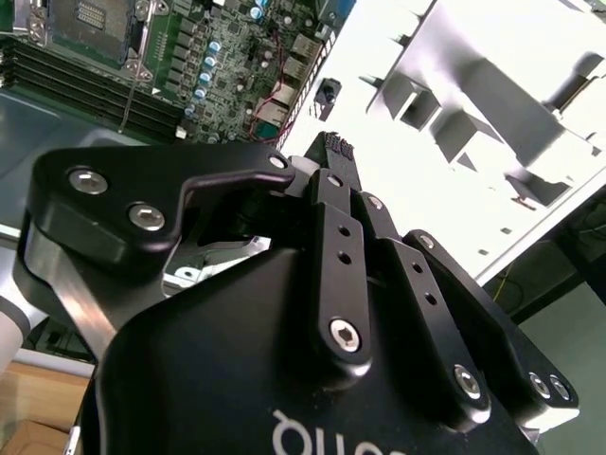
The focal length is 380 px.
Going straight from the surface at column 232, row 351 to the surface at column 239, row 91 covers 11.4 inches.
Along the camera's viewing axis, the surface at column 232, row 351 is 2.5 inches out.
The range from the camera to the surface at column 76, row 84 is 12.3 inches.
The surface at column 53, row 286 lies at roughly 3.1 inches from the camera.
